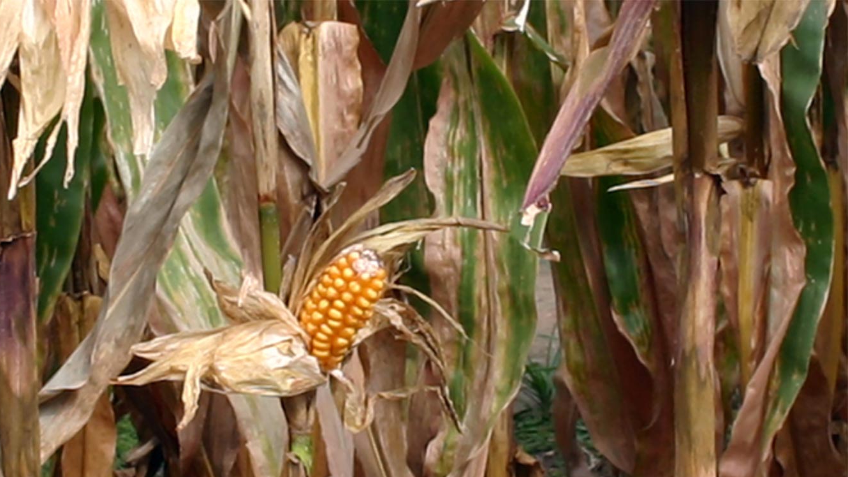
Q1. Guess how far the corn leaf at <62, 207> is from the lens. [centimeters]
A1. 160.3

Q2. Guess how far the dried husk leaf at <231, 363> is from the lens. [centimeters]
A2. 134.8

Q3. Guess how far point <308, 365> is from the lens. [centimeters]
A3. 135.2

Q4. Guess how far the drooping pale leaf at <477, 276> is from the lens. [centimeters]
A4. 170.7

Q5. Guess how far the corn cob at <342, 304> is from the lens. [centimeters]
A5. 134.5

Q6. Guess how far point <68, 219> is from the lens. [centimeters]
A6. 160.4

